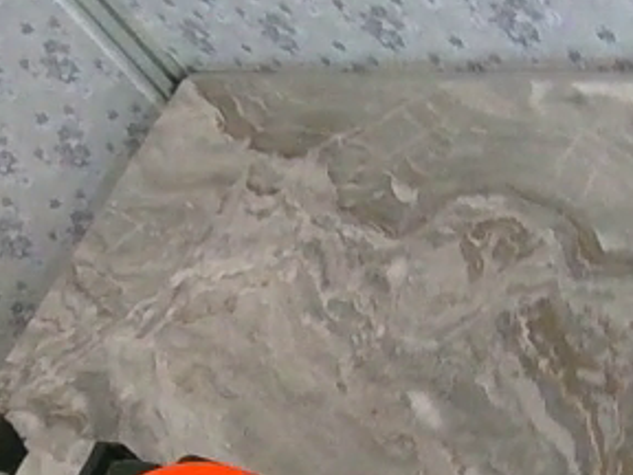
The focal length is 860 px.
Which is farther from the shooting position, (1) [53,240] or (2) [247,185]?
(1) [53,240]

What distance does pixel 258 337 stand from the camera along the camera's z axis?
0.633m

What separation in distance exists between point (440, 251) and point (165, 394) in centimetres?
23.3

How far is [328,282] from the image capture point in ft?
2.064

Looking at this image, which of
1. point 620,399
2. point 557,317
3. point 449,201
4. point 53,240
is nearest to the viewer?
point 620,399

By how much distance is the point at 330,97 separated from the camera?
0.756 m

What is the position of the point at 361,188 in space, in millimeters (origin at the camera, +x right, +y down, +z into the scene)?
(32, -36, 671)

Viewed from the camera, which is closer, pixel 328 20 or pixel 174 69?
pixel 328 20

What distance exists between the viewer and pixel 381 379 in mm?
555

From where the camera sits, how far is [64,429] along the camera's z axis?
684 mm

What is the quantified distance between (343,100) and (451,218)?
186 millimetres

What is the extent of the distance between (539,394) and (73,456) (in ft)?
1.211

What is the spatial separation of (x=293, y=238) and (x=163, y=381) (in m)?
0.151

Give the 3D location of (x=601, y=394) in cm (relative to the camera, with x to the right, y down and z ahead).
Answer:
(15.2, 8.6, 47.8)

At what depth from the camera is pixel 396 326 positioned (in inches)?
22.62

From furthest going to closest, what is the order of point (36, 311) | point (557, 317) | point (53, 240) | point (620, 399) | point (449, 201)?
point (53, 240), point (36, 311), point (449, 201), point (557, 317), point (620, 399)

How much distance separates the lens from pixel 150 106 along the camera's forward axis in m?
0.953

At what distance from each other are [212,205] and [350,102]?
0.146 metres

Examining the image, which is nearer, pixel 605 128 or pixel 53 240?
pixel 605 128

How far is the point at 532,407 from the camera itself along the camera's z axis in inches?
19.38

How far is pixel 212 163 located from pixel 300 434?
1.034 ft

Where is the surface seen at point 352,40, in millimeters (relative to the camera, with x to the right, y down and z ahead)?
(28, -163, 748)

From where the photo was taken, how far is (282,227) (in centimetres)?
69.1
